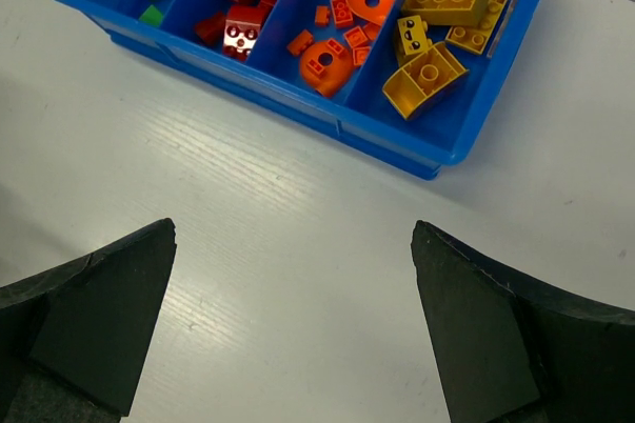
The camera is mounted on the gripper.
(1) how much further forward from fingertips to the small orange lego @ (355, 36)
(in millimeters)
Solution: Estimated 248 mm.
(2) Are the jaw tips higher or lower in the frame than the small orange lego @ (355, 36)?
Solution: In the frame, the jaw tips appear lower than the small orange lego @ (355, 36).
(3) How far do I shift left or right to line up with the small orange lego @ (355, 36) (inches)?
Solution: Something like 1.8 in right.
